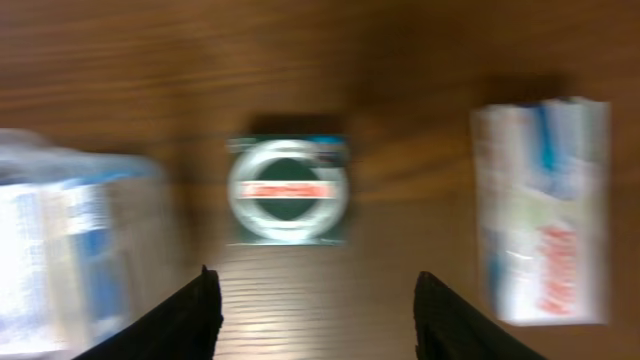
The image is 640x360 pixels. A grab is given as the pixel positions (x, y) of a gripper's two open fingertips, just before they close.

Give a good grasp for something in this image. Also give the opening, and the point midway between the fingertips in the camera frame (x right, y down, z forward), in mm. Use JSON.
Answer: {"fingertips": [[226, 187], [357, 186]], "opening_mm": 80, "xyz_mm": [-16, 5, 199]}

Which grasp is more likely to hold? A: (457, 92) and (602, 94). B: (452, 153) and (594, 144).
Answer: B

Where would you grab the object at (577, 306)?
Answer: [[456, 202], [597, 200]]

